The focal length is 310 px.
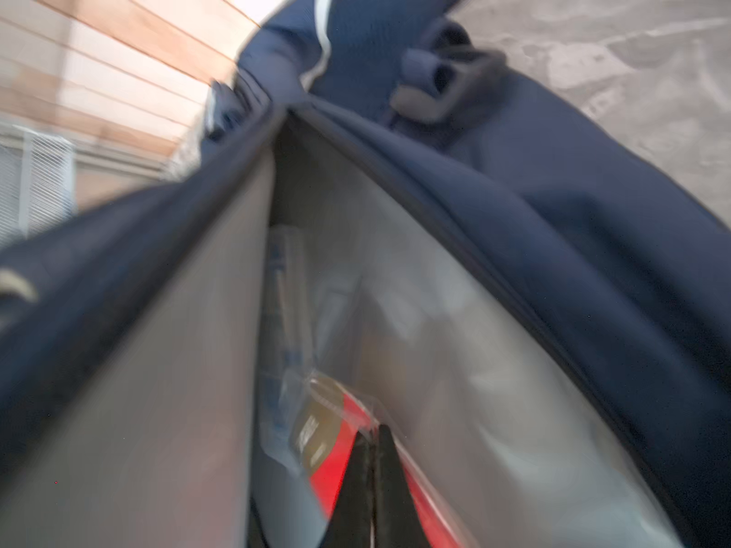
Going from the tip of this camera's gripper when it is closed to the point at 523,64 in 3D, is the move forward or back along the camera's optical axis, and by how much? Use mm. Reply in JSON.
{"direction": "forward", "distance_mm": 66}

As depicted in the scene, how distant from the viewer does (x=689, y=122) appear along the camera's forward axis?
0.119m

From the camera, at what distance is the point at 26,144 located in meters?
0.487

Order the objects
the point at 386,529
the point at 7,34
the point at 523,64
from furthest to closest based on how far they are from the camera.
the point at 7,34 > the point at 523,64 > the point at 386,529

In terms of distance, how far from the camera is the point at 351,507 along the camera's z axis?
2.57 inches

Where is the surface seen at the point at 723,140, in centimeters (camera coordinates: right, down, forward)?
(13.6, -4.8, 11.3)

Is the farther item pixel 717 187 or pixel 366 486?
pixel 717 187

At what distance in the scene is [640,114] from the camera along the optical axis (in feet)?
0.424

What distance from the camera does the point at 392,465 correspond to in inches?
2.99

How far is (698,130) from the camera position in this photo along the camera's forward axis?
118 mm

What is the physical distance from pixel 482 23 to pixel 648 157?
116 mm

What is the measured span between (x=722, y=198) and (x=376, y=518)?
0.160m

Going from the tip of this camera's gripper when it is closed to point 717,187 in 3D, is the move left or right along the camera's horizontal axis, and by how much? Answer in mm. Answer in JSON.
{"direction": "right", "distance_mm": 134}

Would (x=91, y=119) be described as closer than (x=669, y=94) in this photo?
No

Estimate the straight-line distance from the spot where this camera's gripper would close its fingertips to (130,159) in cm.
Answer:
75.6

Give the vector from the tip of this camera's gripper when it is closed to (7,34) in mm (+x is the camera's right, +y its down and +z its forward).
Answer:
(-433, -323, 278)

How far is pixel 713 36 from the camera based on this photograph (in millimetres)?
115

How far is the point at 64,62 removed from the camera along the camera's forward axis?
414 mm

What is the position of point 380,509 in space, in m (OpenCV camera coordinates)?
(0.003, 0.046, 0.064)

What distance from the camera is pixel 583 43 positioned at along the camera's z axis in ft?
0.469

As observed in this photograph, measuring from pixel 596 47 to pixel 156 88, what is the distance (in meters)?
0.565

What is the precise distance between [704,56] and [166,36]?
518 mm

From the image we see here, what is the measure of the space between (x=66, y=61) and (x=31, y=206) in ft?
0.693

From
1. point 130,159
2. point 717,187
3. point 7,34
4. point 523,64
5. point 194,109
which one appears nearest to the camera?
point 717,187

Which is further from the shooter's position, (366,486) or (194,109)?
(194,109)

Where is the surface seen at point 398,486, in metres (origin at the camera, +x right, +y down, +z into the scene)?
(0.007, 0.045, 0.070)

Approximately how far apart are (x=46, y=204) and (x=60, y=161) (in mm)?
67
